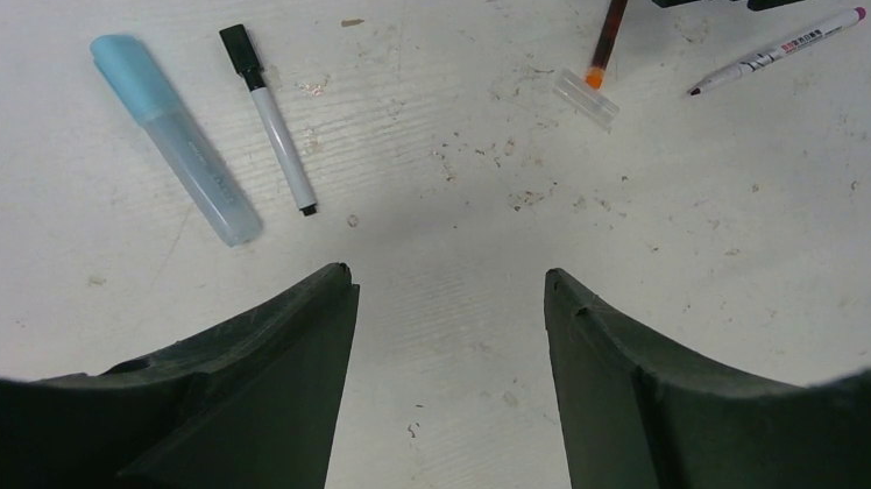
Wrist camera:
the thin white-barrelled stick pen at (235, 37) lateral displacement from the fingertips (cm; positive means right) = -11.4
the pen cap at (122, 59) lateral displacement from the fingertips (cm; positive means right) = -16.2
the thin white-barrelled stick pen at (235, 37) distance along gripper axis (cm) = 15.2
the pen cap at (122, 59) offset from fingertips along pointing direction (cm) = 12.9
